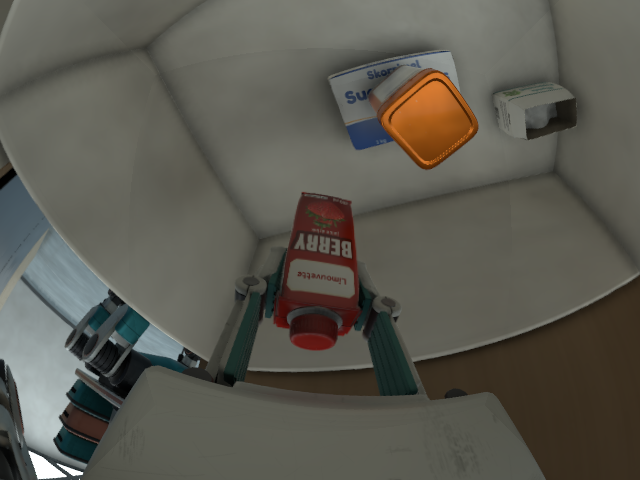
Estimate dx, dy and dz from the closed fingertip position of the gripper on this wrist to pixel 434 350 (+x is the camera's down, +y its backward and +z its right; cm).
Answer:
(9.7, -6.4, 13.1)

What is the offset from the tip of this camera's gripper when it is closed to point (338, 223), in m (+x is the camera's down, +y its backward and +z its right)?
(-0.039, -0.006, 0.016)

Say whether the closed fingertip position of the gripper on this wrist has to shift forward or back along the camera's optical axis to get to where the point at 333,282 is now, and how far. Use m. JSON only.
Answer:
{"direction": "back", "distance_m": 0.035}

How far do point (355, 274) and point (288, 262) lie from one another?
4.0 centimetres

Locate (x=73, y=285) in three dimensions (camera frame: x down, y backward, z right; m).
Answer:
(0.365, -1.217, -1.979)

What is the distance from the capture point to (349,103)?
0.911ft

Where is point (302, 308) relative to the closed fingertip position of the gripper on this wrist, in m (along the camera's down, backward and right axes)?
(0.009, 0.045, -0.007)

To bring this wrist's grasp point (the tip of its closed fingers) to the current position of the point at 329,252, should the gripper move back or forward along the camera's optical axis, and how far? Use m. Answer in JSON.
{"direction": "back", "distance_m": 0.018}

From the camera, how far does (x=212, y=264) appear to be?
36.5 cm

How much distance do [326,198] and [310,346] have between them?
0.384ft

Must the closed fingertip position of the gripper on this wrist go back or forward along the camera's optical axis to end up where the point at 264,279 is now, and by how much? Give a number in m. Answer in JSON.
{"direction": "back", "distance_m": 0.038}

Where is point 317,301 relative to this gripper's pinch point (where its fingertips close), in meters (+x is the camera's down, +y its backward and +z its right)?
(0.005, 0.045, 0.001)

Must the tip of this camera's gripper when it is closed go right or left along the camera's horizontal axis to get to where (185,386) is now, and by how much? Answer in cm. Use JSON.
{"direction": "left", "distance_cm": 2.6}

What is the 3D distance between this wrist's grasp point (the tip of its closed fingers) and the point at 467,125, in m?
0.189

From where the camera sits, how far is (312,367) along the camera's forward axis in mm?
274

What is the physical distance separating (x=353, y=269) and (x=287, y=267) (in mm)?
40

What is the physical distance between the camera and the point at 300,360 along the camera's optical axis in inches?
11.26

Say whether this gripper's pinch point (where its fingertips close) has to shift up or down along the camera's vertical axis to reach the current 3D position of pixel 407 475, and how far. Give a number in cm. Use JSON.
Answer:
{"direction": "down", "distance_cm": 1.7}

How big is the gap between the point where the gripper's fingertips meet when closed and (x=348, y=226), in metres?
0.044

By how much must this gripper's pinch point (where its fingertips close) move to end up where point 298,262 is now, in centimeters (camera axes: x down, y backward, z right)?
(-1.4, 2.8, -1.0)
